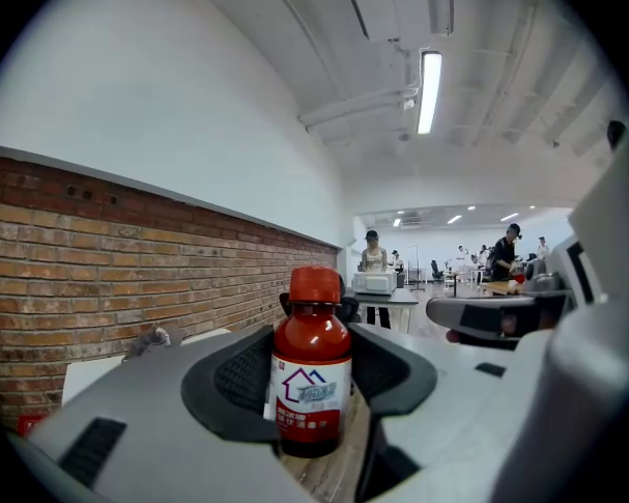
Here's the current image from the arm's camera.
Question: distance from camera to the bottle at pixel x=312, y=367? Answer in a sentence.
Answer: The range from the camera to the bottle at pixel x=312, y=367 is 0.07 m.

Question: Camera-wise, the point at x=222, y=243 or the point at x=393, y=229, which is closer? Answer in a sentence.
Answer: In this photo, of the point at x=222, y=243 and the point at x=393, y=229, the one closer to the camera is the point at x=222, y=243.

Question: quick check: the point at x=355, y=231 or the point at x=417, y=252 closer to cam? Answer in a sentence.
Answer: Looking at the point at x=355, y=231 and the point at x=417, y=252, what sits nearer the lens is the point at x=355, y=231.

